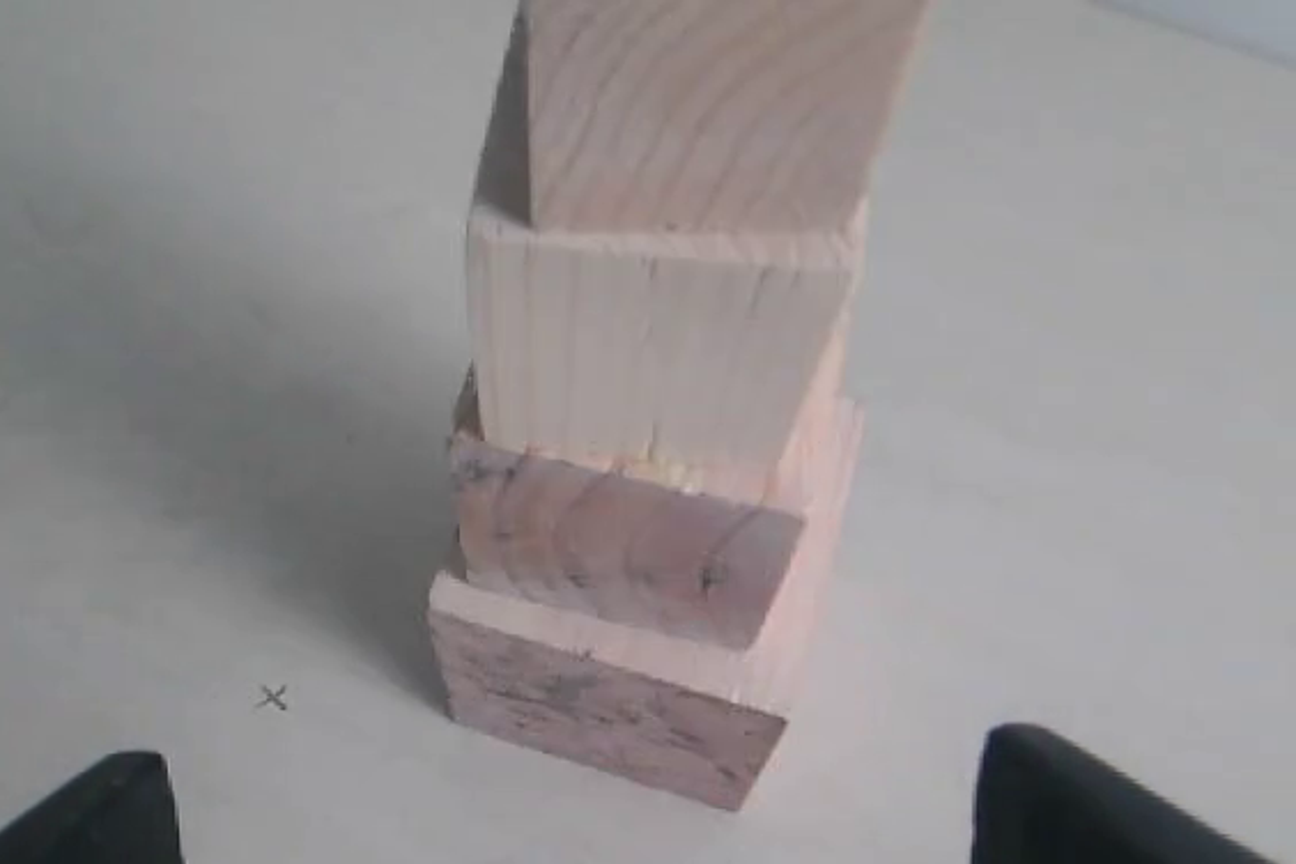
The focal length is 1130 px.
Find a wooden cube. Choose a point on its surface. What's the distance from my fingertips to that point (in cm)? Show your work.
Where the fingertips would meet: pixel (572, 826), depth ≈ 12.0 cm
Wooden cube: pixel (681, 113), depth ≈ 11.9 cm
Forward = object depth - fingertip depth = 11.9 - 12.0 = -0.1 cm
Right of the fingertips ≈ 1.1 cm
Down from the fingertips ≈ -7.5 cm
Straight-line distance = √(forward² + right² + down²) = √((-0.1)² + 1.1² + (-7.5)²) = 7.6 cm
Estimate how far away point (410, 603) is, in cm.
31.9
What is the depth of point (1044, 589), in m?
0.32
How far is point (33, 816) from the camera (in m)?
0.10
